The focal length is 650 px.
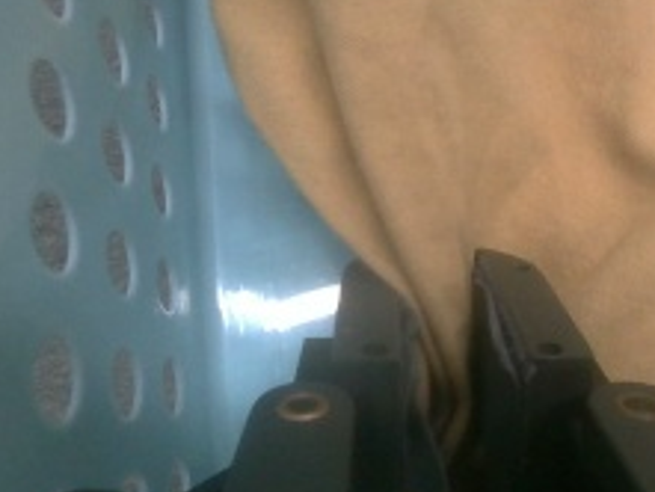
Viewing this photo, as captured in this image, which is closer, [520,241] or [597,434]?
[597,434]

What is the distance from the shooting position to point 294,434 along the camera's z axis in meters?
0.063

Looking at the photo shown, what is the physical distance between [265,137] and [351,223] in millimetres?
19

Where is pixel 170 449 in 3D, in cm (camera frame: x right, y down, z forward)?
(-2.0, 2.6, 8.4)

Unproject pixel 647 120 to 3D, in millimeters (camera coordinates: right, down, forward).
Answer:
(51, -20, 99)

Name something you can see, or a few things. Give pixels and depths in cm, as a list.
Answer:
- basket wall [45, 208]: 6.9 cm

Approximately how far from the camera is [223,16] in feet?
0.337

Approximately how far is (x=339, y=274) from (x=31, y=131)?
0.052 metres

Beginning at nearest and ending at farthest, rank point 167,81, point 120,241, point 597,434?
1. point 597,434
2. point 120,241
3. point 167,81

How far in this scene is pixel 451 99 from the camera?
99 mm

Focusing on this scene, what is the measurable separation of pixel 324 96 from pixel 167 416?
0.052m

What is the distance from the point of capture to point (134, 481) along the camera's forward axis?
0.236ft

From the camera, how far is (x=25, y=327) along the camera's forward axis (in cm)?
6.2

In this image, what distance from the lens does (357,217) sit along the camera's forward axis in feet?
0.325

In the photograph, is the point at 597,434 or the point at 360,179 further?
the point at 360,179

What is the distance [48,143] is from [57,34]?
1.4 centimetres

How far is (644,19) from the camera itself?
0.100 meters

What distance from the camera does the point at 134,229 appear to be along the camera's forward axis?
0.302ft
